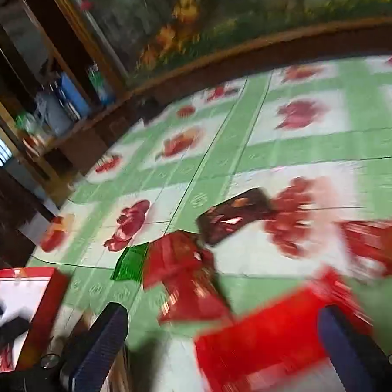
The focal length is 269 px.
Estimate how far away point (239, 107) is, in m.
0.435
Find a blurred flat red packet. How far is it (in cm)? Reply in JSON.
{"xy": [266, 346], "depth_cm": 15.5}
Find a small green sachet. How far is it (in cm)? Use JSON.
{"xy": [130, 263], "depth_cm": 26.6}
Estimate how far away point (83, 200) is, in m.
0.472
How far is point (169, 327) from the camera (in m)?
0.205
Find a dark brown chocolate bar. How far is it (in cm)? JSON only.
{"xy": [236, 215], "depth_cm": 24.3}
